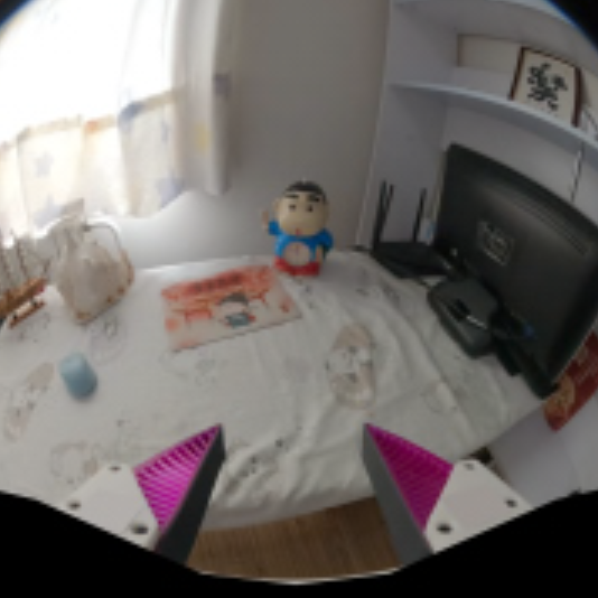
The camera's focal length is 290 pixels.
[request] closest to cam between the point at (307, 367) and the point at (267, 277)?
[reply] The point at (307, 367).
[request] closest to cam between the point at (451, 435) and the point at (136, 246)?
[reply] The point at (451, 435).
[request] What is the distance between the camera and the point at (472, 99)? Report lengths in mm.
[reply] Somewhere near 484 millimetres.
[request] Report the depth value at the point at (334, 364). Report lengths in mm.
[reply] Its depth is about 504 millimetres.
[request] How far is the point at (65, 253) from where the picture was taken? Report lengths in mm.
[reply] I'd say 473 millimetres.
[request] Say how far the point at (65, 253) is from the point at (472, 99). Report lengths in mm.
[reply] 997 millimetres or so.
